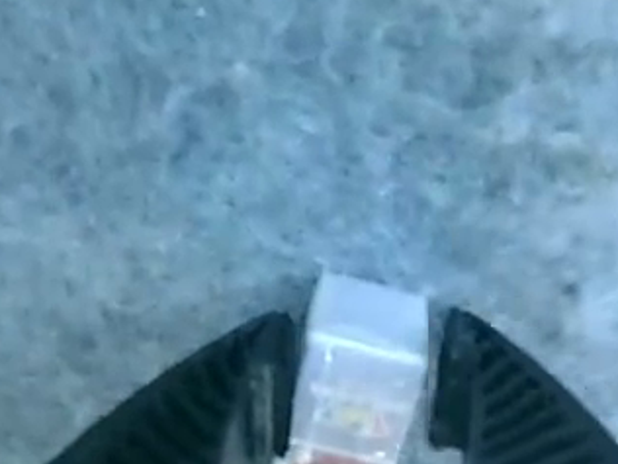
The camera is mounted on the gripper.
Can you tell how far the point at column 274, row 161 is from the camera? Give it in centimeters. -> Its depth is about 11.4 cm.
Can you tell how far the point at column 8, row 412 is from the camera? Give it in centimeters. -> Its depth is about 13.9 cm.
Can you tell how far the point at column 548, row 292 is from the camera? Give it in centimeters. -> Its depth is about 12.0 cm.
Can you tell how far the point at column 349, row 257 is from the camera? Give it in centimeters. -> Its depth is about 12.1 cm.
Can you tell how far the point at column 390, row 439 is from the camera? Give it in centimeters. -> Its depth is about 11.6 cm.
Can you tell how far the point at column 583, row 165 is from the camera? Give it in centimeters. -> Its depth is about 11.0 cm.
